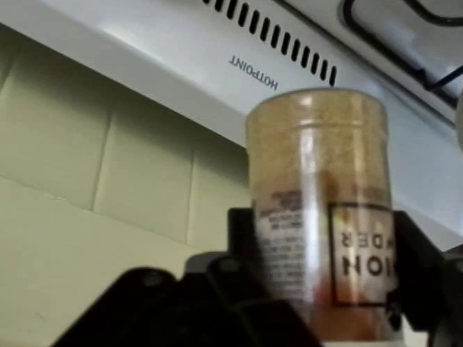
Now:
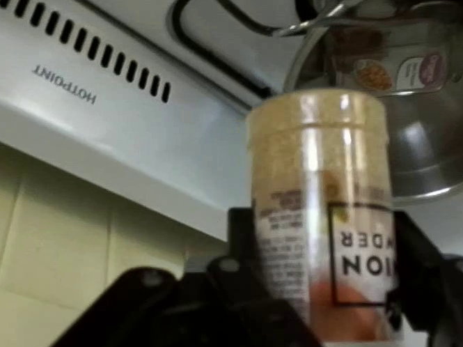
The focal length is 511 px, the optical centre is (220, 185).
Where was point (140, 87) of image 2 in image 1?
[312, 72]
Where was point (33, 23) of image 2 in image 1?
[230, 16]
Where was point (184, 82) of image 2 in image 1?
[348, 65]
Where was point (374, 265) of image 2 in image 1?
moved
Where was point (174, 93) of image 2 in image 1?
[339, 77]
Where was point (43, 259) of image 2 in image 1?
[218, 223]
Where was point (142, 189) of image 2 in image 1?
hidden
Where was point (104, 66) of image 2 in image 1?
[284, 53]
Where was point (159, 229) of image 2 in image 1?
hidden
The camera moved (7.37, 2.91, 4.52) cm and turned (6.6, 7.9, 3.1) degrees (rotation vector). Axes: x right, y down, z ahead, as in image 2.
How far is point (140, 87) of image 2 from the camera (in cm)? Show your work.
Same point in image 1: (312, 72)
Lens distortion: small
Without the rotation = (312, 72) rotated by (-6.6, -7.9, -3.1) degrees = (235, 131)
Parallax in x = 235 - 140 = 95 px
Pixels from centre = 235 - 220 = 15 px
Depth = (focal length * move right - pixels from centre * move ahead) / parallax = (511 * 7.37 - 15 * 4.52) / 95 = (3766.07 - 67.8) / 95 = 3698.27 / 95 = 38.9 cm
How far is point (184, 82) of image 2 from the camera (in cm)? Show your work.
Same point in image 1: (348, 65)
Lens distortion: small
Without the rotation = (348, 65) rotated by (-6.6, -7.9, -3.1) degrees = (269, 123)
Parallax in x = 269 - 184 = 85 px
Pixels from centre = 269 - 220 = 49 px
Depth = (focal length * move right - pixels from centre * move ahead) / parallax = (511 * 7.37 - 49 * 4.52) / 85 = (3766.07 - 221.48) / 85 = 3544.59 / 85 = 41.7 cm
